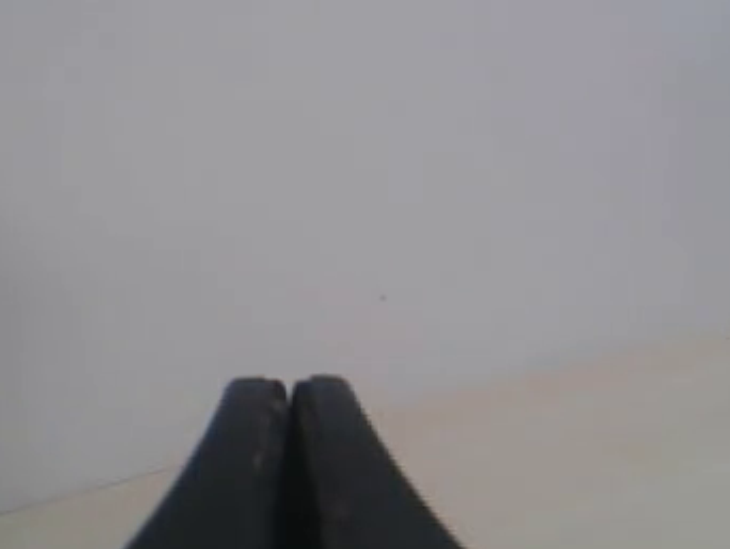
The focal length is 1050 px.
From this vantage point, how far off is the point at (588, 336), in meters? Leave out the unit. 0.712
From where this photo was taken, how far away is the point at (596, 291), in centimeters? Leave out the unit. 70.3
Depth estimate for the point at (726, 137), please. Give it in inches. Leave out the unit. 26.7
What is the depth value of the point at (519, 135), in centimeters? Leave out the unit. 65.5
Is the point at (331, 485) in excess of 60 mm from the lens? Yes.
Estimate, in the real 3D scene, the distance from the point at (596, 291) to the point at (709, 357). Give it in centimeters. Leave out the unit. 7.7
